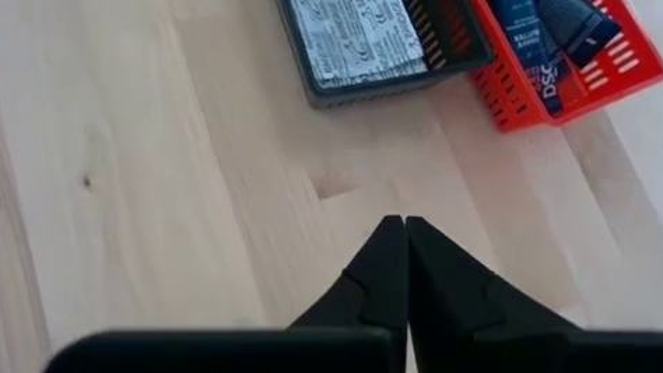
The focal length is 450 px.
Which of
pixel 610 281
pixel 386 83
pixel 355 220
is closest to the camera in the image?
pixel 386 83

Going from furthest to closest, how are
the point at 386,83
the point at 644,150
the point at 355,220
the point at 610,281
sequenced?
the point at 644,150 → the point at 610,281 → the point at 355,220 → the point at 386,83

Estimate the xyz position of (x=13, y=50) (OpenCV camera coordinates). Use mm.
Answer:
(-168, -72, 247)

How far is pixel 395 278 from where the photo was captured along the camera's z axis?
0.07m

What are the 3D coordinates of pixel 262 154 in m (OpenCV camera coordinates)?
(-0.039, -0.019, 0.261)

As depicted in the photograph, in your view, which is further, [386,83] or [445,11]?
[445,11]

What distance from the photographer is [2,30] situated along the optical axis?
24.8 centimetres

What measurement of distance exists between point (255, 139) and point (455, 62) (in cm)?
12.9

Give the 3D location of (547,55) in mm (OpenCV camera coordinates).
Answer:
(144, -87, 287)

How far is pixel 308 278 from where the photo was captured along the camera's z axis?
249 mm

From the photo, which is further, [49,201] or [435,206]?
[435,206]

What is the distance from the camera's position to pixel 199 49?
26.9cm

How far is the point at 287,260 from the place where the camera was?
249 mm

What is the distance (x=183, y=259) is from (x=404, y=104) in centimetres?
16.1

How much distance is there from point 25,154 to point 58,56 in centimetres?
5.6

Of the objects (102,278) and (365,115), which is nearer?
(102,278)

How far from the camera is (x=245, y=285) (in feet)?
0.79

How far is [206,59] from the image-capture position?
0.880 feet

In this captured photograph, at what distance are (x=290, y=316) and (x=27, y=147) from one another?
0.16 meters

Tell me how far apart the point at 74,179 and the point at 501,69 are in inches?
9.59

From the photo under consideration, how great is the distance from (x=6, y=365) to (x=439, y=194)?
0.23m

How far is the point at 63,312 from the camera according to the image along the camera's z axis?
22.1 centimetres

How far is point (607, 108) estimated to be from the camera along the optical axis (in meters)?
0.33
